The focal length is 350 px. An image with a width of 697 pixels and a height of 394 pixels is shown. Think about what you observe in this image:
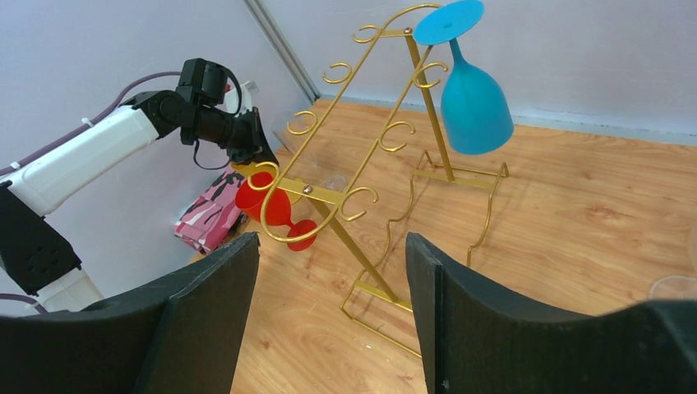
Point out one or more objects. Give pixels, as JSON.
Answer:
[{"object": "rack", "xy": [362, 176]}]

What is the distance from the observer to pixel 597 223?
1.674 ft

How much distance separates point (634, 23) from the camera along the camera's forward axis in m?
0.46

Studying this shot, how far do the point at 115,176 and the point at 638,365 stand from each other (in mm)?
879

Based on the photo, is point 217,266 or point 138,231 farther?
point 138,231

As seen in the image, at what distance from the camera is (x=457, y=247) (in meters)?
0.58

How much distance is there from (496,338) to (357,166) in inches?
29.16

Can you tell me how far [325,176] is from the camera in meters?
0.82

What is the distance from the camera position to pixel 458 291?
0.08m

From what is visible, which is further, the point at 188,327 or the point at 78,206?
the point at 78,206

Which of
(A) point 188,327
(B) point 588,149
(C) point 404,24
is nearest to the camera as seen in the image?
(A) point 188,327

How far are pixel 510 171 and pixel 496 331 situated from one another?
2.052ft

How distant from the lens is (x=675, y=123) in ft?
1.75

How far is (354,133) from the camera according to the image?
0.87 m

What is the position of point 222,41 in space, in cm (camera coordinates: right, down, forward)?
(-29.2, -36.6, 83.4)

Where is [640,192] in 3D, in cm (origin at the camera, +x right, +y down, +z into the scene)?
(43.1, -0.4, 50.9)

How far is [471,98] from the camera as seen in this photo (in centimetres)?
41.0

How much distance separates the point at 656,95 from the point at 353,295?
560 millimetres
